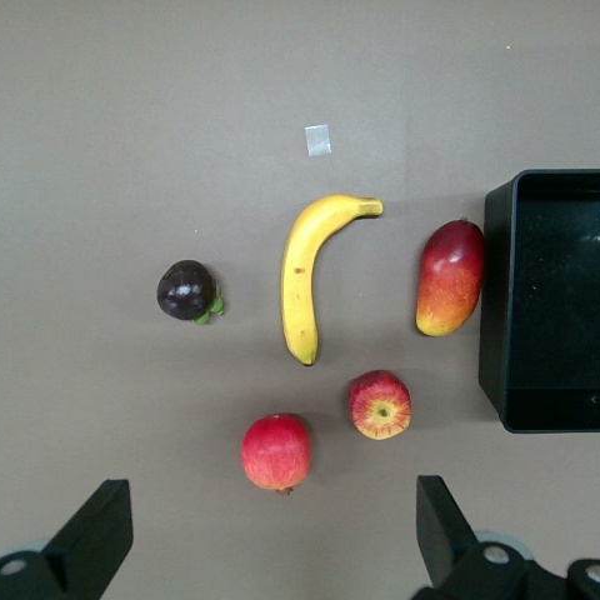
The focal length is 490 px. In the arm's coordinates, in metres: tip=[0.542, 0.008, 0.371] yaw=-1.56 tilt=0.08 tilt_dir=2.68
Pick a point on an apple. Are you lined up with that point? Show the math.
Apple: pixel (380, 403)
Spot straight below the gripper: (310, 312)
Error right in the picture ≈ 0.071 m
Error up in the picture ≈ -0.089 m
Picture right, in the arm's axes = (cos(yaw), sin(yaw)) = (cos(-1.56), sin(-1.56)) = (0.011, -1.000)
Picture up, in the arm's axes = (-sin(yaw), cos(yaw)) = (1.000, 0.011)
Move = error right × picture right + error up × picture up = 0.071 × (0.011, -1.000) + (-0.089) × (1.000, 0.011) = (-0.088, -0.072) m
New position = tip + move = (0.542, 0.008) + (-0.088, -0.072) = (0.454, -0.064) m
Distance to move = √((-0.088)² + (-0.072)²) = 0.114 m
Lined up (within 0.02 m)? 0.114 ≥ 0.02, so no
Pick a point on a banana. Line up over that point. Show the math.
Banana: pixel (330, 213)
Spot straight below the gripper: (310, 312)
Error right in the picture ≈ 0.022 m
Error up in the picture ≈ 0.102 m
Picture right, in the arm's axes = (cos(yaw), sin(yaw)) = (cos(-1.56), sin(-1.56)) = (0.011, -1.000)
Picture up, in the arm's axes = (-sin(yaw), cos(yaw)) = (1.000, 0.011)
Move = error right × picture right + error up × picture up = 0.022 × (0.011, -1.000) + 0.102 × (1.000, 0.011) = (0.102, -0.021) m
New position = tip + move = (0.542, 0.008) + (0.102, -0.021) = (0.644, -0.013) m
Distance to move = √(0.102² + (-0.021)²) = 0.104 m
Lined up before the move (within 0.02 m)? 0.104 ≥ 0.02, so no
